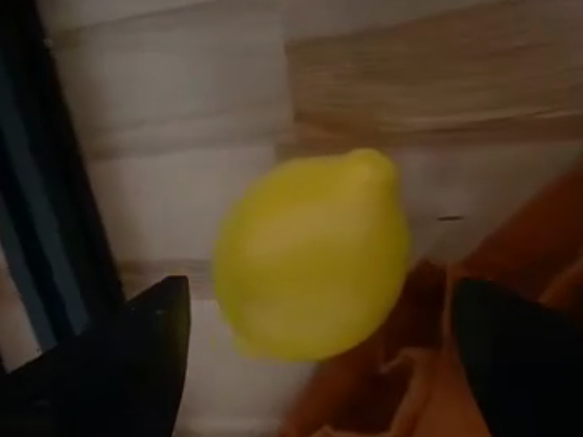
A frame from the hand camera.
The span of the yellow lemon from edge to edge is 4 centimetres.
